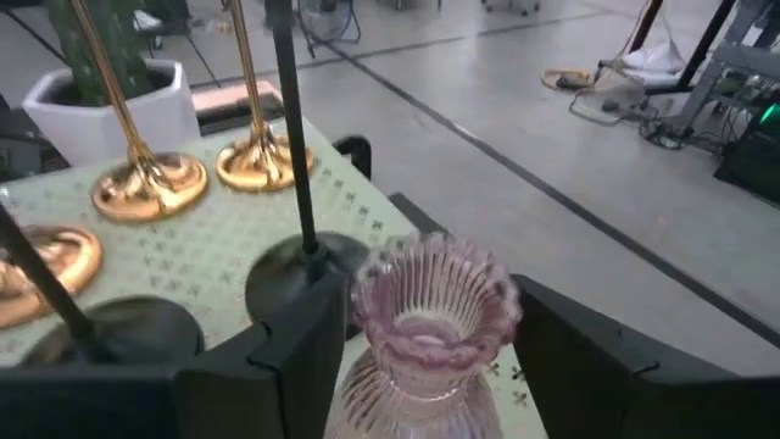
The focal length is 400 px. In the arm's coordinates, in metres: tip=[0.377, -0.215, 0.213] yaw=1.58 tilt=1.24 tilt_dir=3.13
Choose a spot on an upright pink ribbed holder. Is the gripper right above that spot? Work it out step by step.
Upright pink ribbed holder: pixel (429, 323)
Going straight down, the gripper lands at: (430, 291)
Error right in the image ≈ -0.001 m
Error up in the image ≈ -0.012 m
Image right, in the arm's axes = (cos(yaw), sin(yaw)) = (cos(1.58), sin(1.58)) = (-0.009, 1.000)
Image up, in the arm's axes = (-sin(yaw), cos(yaw)) = (-1.000, -0.009)
Move = error right × image right + error up × image up = -0.001 × (-0.009, 1.000) + (-0.012) × (-1.000, -0.009) = (0.012, -0.001) m
Target = tip + move = (0.377, -0.215) + (0.012, -0.001) = (0.389, -0.216) m
Distance to move = √(0.012² + (-0.001)²) = 0.012 m
Lined up (within 0.02 m)? 0.012 < 0.02, so yes
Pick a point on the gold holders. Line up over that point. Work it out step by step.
Gold holders: pixel (154, 183)
Going straight down, the gripper lands at: (430, 291)
Error right in the image ≈ -0.151 m
Error up in the image ≈ 0.124 m
Image right, in the arm's axes = (cos(yaw), sin(yaw)) = (cos(1.58), sin(1.58)) = (-0.009, 1.000)
Image up, in the arm's axes = (-sin(yaw), cos(yaw)) = (-1.000, -0.009)
Move = error right × image right + error up × image up = -0.151 × (-0.009, 1.000) + 0.124 × (-1.000, -0.009) = (-0.123, -0.152) m
Target = tip + move = (0.377, -0.215) + (-0.123, -0.152) = (0.254, -0.367) m
Distance to move = √((-0.123)² + (-0.152)²) = 0.196 m
Lined up to begin with (within 0.02 m)? 0.196 ≥ 0.02, so no
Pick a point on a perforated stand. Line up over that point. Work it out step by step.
Perforated stand: pixel (195, 264)
Going straight down, the gripper lands at: (430, 291)
Error right in the image ≈ -0.110 m
Error up in the image ≈ 0.073 m
Image right, in the arm's axes = (cos(yaw), sin(yaw)) = (cos(1.58), sin(1.58)) = (-0.009, 1.000)
Image up, in the arm's axes = (-sin(yaw), cos(yaw)) = (-1.000, -0.009)
Move = error right × image right + error up × image up = -0.110 × (-0.009, 1.000) + 0.073 × (-1.000, -0.009) = (-0.072, -0.111) m
Target = tip + move = (0.377, -0.215) + (-0.072, -0.111) = (0.305, -0.326) m
Distance to move = √((-0.072)² + (-0.111)²) = 0.132 m
Lined up to begin with (within 0.02 m)? 0.132 ≥ 0.02, so no
